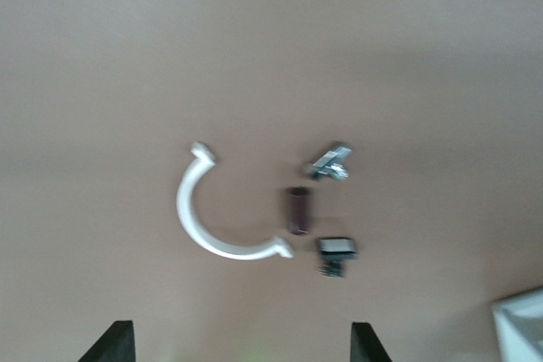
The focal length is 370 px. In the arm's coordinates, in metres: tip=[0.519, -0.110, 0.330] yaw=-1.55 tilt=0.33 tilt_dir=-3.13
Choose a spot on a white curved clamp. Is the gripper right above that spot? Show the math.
White curved clamp: pixel (204, 162)
Going straight down, the gripper lands at: (257, 145)
Gap right in the image ≈ -0.067 m
Gap up in the image ≈ -0.017 m
Image right, in the arm's axes = (cos(yaw), sin(yaw)) = (cos(-1.55), sin(-1.55)) = (0.021, -1.000)
Image up, in the arm's axes = (-sin(yaw), cos(yaw)) = (1.000, 0.021)
Move = gap right * image right + gap up * image up = -0.067 * (0.021, -1.000) + (-0.017) * (1.000, 0.021) = (-0.018, 0.067) m
Target = tip + move = (0.519, -0.110) + (-0.018, 0.067) = (0.501, -0.043) m
Distance to move = sqrt((-0.018)^2 + 0.067^2) = 0.069 m
Lined up (within 0.02 m)? 0.069 >= 0.02, so no
